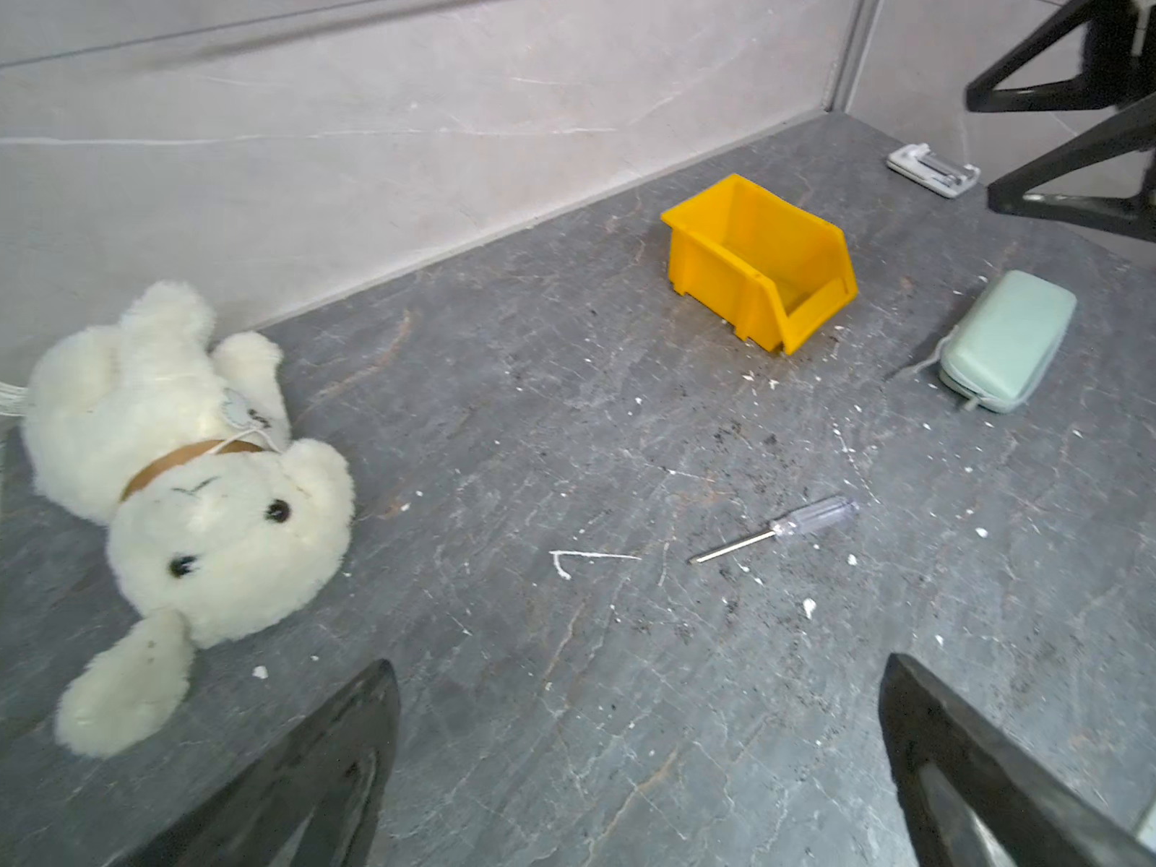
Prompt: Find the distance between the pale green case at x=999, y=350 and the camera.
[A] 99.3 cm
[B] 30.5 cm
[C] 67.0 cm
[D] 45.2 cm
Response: [D]

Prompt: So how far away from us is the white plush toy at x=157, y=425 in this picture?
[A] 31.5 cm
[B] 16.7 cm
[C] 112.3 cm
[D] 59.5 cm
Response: [A]

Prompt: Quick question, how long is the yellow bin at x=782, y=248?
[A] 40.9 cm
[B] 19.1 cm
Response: [B]

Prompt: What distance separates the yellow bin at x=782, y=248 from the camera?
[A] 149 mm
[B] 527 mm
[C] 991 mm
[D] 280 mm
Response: [B]

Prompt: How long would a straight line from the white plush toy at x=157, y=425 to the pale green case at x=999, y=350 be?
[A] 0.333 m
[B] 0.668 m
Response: [B]

